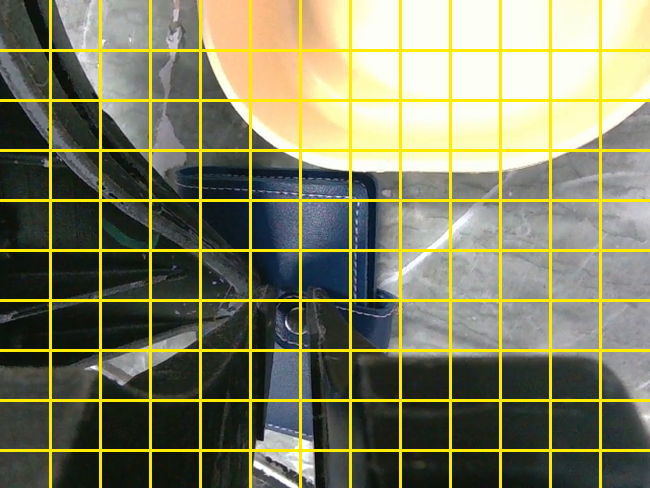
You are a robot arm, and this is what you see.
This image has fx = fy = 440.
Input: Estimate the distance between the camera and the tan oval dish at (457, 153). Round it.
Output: Approximately 10 centimeters
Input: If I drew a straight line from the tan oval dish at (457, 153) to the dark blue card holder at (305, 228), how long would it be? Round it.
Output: Approximately 6 centimeters
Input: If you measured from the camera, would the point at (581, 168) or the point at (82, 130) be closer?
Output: The point at (82, 130)
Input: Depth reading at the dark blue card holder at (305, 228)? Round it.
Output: Approximately 15 centimeters
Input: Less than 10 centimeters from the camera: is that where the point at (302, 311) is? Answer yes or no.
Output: No
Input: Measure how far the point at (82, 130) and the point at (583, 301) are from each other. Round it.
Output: Approximately 15 centimeters
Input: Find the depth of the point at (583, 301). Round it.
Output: Approximately 14 centimeters
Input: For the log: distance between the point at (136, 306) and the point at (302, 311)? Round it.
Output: Approximately 5 centimeters
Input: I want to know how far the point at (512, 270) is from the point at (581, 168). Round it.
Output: Approximately 4 centimeters
